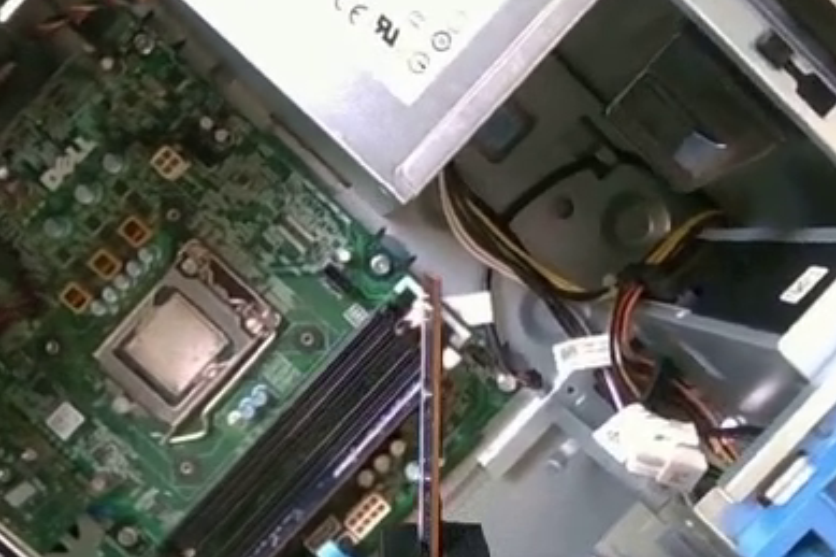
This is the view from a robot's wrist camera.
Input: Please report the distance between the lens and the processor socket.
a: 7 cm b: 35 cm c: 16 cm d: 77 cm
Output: b
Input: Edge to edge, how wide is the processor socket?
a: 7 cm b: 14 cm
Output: a
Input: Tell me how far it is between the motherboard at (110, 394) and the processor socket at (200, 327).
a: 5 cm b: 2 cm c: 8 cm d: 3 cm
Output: a
